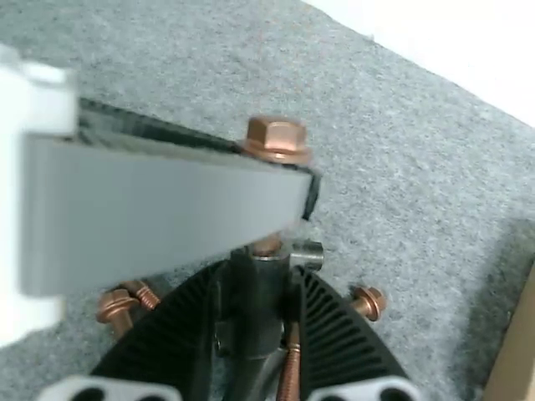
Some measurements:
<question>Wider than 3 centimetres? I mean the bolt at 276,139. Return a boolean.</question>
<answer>false</answer>
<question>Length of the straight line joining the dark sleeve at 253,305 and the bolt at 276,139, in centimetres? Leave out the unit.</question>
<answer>5.5</answer>
